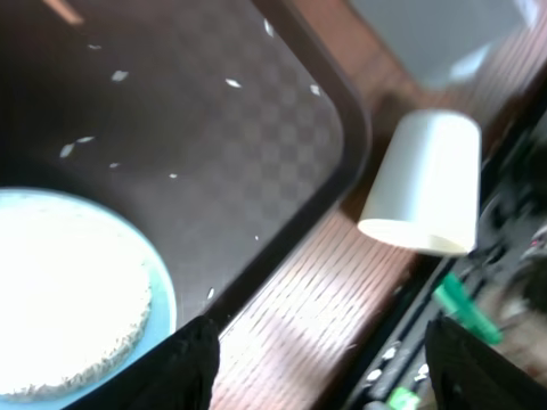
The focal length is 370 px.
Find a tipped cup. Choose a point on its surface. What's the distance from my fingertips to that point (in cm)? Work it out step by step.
Where the fingertips would meet: pixel (317, 336), depth ≈ 9.5 cm
Tipped cup: pixel (423, 181), depth ≈ 22.3 cm
Ahead = object depth - fingertip depth = 22.3 - 9.5 = 12.8 cm
Right of the fingertips ≈ 6.2 cm
Down from the fingertips ≈ -4.8 cm
Total distance = √(ahead² + right² + down²) = √(12.8² + 6.2² + (-4.8)²) = 15.0 cm
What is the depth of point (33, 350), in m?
0.187
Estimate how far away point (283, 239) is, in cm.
24.5
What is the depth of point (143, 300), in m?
0.206
